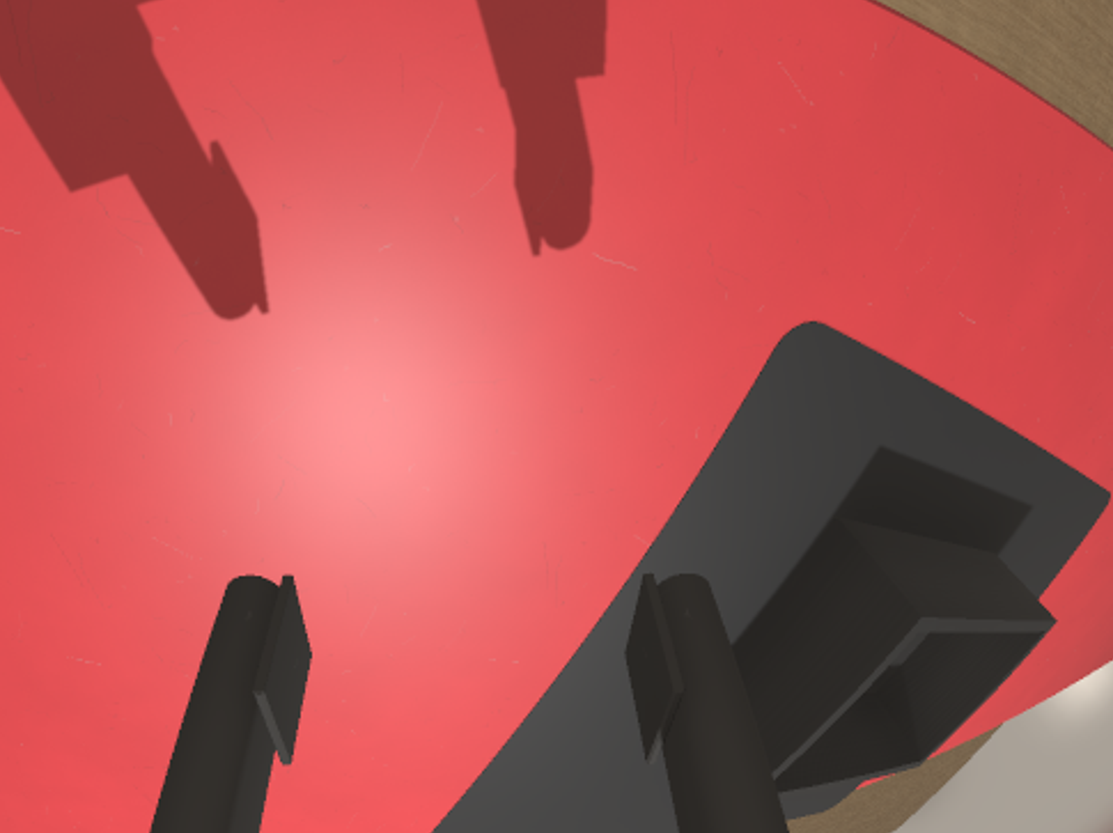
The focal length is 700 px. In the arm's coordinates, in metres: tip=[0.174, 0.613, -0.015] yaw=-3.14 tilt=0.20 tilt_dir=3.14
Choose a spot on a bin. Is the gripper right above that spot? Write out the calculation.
Bin: at (861, 632)
Where the gripper would land: (412, 410)
Error right in the picture ≈ 0.161 m
Error up in the picture ≈ -0.094 m
Picture right, in the arm's axes = (cos(yaw), sin(yaw)) = (cos(-3.14), sin(-3.14)) = (-1.000, -0.002)
Picture up, in the arm's axes = (-sin(yaw), cos(yaw)) = (0.002, -1.000)
Move = error right × picture right + error up × picture up = 0.161 × (-1.000, -0.002) + (-0.094) × (0.002, -1.000) = (-0.161, 0.094) m
Goal = tip + move = (0.174, 0.613) + (-0.161, 0.094) = (0.013, 0.707) m
Length of the move = √((-0.161)² + 0.094²) = 0.186 m
Lined up (within 0.02 m)? 0.186 ≥ 0.02, so no
